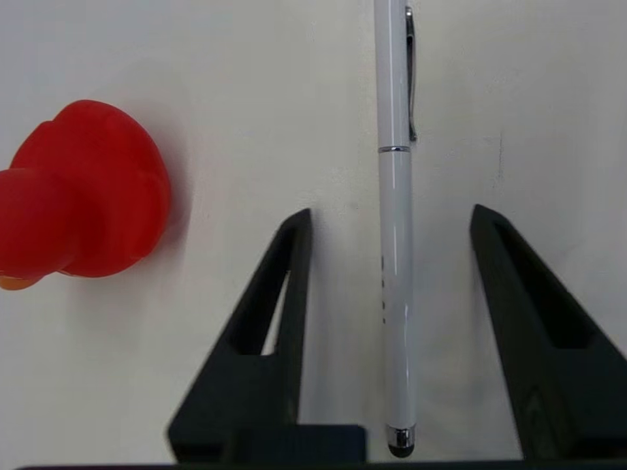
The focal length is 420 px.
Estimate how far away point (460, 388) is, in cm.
13.2
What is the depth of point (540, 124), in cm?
12.4
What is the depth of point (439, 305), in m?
0.131
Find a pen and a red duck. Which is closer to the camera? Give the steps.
Pen: pixel (396, 261), depth ≈ 12.8 cm
Red duck: pixel (64, 196), depth ≈ 10.6 cm
Depths: 10.6 < 12.8
Answer: red duck
